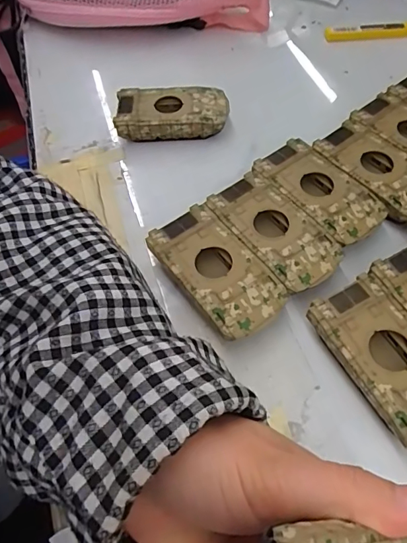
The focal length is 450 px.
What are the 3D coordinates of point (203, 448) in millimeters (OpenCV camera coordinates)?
(0, 66, 177)

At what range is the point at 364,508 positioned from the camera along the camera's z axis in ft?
0.51

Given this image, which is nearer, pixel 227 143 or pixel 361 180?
pixel 361 180

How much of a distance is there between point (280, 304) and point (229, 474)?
0.13 meters

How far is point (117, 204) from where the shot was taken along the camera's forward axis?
357 mm

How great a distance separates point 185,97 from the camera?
1.264ft

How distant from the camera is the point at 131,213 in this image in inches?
13.84

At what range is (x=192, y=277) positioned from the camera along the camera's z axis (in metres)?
0.29

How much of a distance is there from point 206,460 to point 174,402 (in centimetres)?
2.4

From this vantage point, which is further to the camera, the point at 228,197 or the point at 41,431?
the point at 228,197

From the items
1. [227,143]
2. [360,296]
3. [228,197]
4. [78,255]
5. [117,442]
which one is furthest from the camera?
[227,143]

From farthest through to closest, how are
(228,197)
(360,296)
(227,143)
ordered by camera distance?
(227,143)
(228,197)
(360,296)

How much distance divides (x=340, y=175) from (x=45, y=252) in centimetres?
21.5

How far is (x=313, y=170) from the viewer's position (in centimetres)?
33.5

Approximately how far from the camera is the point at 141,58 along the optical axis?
525mm

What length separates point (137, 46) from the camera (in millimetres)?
499

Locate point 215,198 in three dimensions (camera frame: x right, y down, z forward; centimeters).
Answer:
(0.9, -5.3, 32.0)

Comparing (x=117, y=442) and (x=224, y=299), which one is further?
(x=224, y=299)

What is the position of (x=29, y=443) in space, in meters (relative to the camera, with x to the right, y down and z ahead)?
(-0.070, 0.069, 0.189)

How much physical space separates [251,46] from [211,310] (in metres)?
0.39

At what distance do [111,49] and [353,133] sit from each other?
0.31m

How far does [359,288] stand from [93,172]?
0.23 m

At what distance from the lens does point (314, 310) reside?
271 mm
